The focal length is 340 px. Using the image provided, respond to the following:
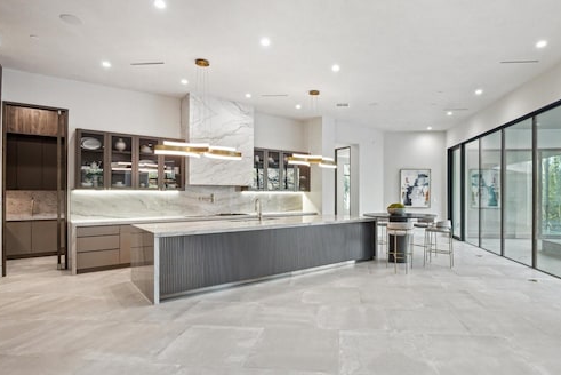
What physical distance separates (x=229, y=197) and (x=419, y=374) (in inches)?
241

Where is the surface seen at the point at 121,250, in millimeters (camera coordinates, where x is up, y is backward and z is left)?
(-1098, -6215, 2713)

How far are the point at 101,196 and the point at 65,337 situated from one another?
391 cm

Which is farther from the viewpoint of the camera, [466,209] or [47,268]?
[466,209]

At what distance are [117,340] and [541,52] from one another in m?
6.16

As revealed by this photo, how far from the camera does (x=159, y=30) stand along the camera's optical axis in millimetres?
4383

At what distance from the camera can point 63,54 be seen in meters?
5.30

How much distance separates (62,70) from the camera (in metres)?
6.02

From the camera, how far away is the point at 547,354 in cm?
259

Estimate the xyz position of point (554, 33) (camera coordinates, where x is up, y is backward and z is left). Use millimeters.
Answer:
(1903, -3928, -3395)

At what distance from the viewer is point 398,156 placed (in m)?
10.7

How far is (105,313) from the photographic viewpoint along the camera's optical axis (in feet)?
12.9

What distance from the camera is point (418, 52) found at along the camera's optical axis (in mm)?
4708

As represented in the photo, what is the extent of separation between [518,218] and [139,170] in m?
7.32

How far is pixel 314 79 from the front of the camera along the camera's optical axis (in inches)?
237

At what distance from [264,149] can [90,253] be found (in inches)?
164

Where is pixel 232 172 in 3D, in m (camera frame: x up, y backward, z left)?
(0.33, -7.56, 1.01)

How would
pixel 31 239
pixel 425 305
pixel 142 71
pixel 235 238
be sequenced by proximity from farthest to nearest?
pixel 31 239 > pixel 142 71 > pixel 235 238 > pixel 425 305

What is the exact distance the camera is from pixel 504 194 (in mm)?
6630

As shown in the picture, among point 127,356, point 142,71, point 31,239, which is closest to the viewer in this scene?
point 127,356

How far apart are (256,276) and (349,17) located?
3555 mm

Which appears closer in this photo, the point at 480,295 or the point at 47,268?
the point at 480,295

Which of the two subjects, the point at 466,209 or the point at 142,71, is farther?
the point at 466,209
